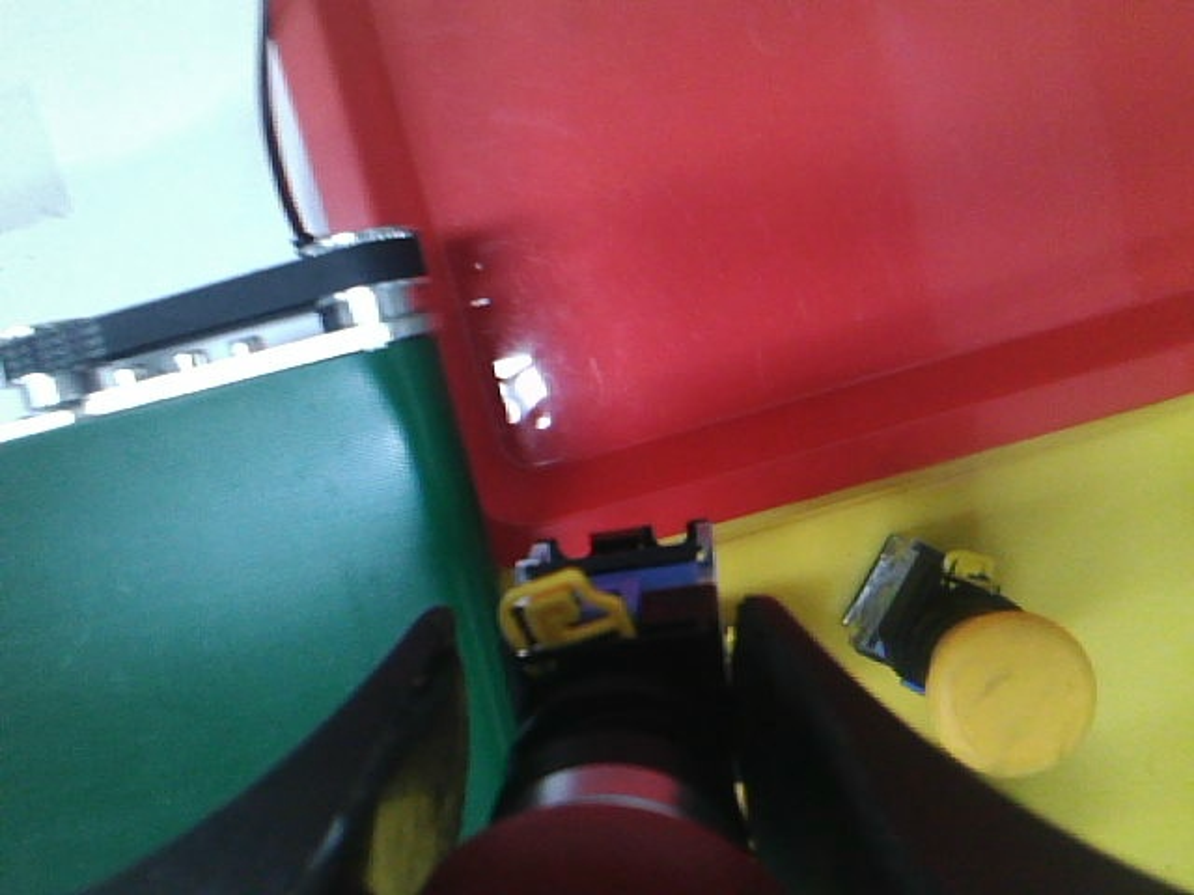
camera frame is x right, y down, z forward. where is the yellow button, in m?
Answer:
(0.097, 0.061, 0.213)
